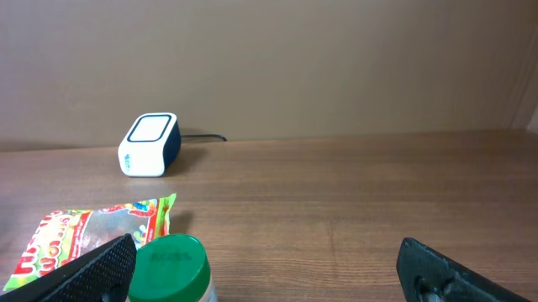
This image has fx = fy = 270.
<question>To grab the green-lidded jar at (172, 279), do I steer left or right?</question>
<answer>left</answer>
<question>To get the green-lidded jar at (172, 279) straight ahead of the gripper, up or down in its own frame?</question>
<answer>down</answer>
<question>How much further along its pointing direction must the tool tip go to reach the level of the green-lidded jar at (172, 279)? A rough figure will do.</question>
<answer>7 centimeters</answer>
